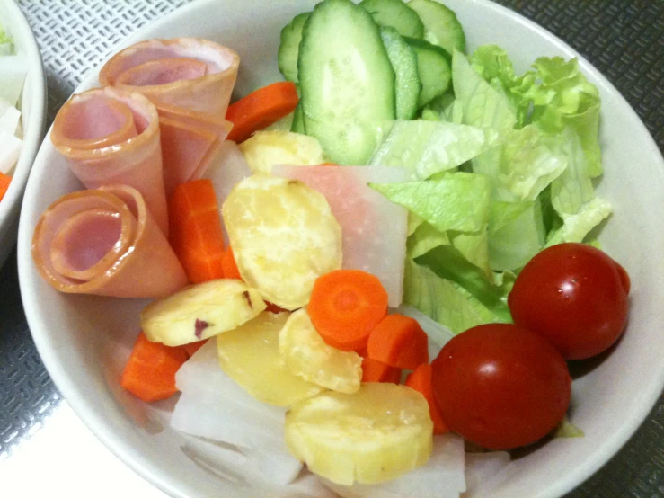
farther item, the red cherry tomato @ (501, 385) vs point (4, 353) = point (4, 353)
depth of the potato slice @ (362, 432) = 178mm
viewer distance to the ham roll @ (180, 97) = 201mm
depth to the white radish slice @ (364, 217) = 205mm
